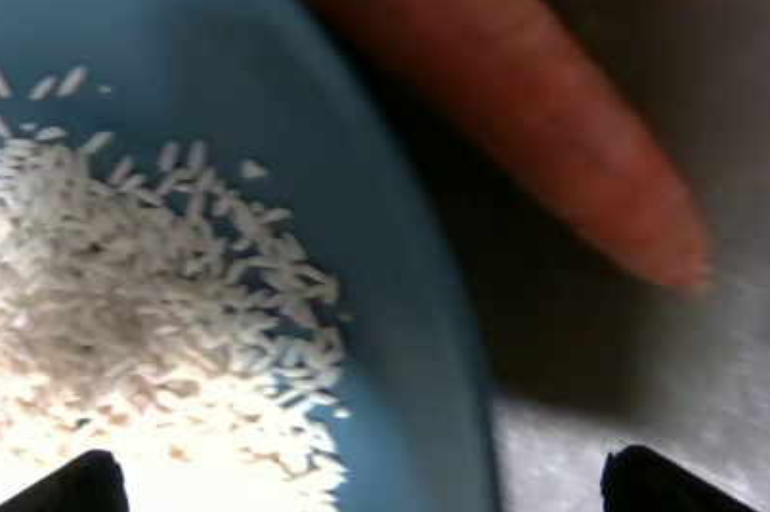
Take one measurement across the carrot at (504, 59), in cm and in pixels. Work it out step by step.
Actual span ≈ 2.0 cm
Edges: (453, 120), (547, 9)
Span in the image = sqrt((547 - 453)^2 + (120 - 9)^2) = 145 px
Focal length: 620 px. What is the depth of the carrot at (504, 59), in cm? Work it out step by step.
Distance from the camera = focal length * actual span / span in the image = 620 * 2.0 / 145 = 8.6 cm
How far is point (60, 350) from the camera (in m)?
0.128
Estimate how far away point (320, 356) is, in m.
0.121
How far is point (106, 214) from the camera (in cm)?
12.3
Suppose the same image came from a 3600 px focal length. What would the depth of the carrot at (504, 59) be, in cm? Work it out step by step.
Distance from the camera = focal length * actual span / span in the image = 3600 * 2.0 / 145 = 49.7 cm
